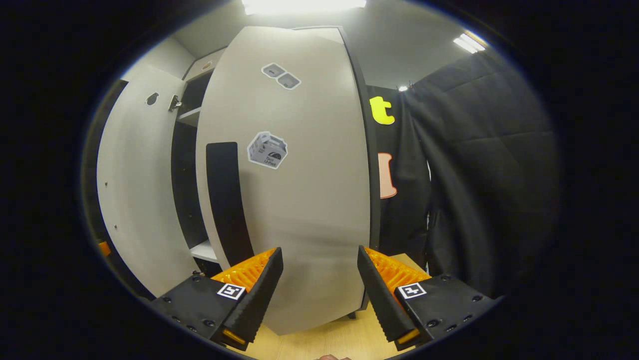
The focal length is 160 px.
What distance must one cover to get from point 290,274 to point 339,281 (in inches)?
3.80

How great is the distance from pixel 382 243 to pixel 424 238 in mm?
286

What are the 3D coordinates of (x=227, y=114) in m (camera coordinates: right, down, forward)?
(-0.149, -0.126, 0.200)

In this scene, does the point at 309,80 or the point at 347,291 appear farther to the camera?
the point at 347,291

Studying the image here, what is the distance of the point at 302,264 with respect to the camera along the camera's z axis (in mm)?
238

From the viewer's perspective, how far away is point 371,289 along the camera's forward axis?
0.088 m

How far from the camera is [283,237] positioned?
0.753 feet

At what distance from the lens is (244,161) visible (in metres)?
0.212

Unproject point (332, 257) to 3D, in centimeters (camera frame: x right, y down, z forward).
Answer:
(2.1, 14.2, 24.3)

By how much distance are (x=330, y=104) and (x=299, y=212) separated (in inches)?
7.72

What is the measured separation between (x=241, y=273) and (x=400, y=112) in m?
1.303

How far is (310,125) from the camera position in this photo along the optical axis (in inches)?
8.69

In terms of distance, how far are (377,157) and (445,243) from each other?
33.97 inches

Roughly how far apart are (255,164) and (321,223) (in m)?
0.140

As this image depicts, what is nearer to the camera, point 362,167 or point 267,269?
point 267,269

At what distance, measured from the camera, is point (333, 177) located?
0.232m

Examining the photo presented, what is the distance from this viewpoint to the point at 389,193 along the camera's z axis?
0.874m

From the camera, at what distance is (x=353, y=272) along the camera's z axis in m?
0.251

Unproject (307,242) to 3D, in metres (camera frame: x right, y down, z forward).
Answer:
(-0.020, 0.106, 0.235)

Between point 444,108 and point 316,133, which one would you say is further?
point 444,108

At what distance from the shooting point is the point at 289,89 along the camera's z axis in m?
0.211

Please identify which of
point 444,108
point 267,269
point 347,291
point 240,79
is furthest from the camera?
point 444,108

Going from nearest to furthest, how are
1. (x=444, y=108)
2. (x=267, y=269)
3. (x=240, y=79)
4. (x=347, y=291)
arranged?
(x=267, y=269) < (x=240, y=79) < (x=347, y=291) < (x=444, y=108)
